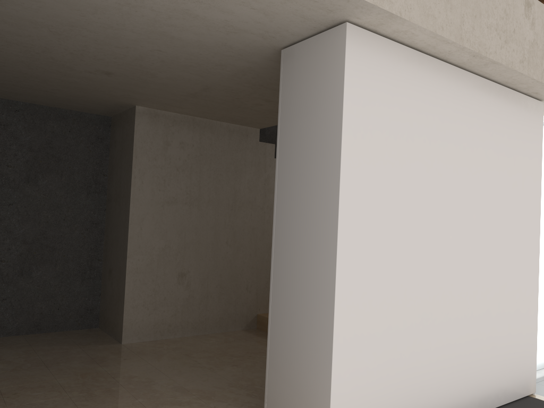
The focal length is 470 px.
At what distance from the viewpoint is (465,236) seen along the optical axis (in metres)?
3.34

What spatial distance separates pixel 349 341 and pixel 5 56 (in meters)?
3.24

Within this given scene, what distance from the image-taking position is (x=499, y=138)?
3620 mm

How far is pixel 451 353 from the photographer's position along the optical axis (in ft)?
10.6

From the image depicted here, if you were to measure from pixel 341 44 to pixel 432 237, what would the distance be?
4.52 ft

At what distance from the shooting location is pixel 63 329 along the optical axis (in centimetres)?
529

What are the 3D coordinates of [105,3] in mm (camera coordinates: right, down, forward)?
(-916, -1100, 2592)

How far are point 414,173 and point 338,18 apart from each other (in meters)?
1.06

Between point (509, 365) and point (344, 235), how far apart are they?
6.97ft

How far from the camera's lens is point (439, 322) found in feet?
10.3

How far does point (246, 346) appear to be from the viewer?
16.6 feet

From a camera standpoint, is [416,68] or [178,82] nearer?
[416,68]

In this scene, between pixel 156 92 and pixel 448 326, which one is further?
pixel 156 92

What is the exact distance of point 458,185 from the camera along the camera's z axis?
329 centimetres

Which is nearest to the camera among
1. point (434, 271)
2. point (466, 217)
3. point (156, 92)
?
point (434, 271)

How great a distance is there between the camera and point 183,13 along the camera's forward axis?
2.66 m

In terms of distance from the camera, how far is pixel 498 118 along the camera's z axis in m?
3.61

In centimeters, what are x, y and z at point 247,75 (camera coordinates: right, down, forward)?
(-19, -102, 374)

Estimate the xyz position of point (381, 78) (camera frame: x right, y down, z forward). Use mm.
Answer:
(650, -749, 2807)

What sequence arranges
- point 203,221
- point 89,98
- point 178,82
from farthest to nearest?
point 203,221 > point 89,98 > point 178,82

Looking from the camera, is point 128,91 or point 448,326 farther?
point 128,91

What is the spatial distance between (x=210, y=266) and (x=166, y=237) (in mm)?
668

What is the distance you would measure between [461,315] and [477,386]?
58 centimetres
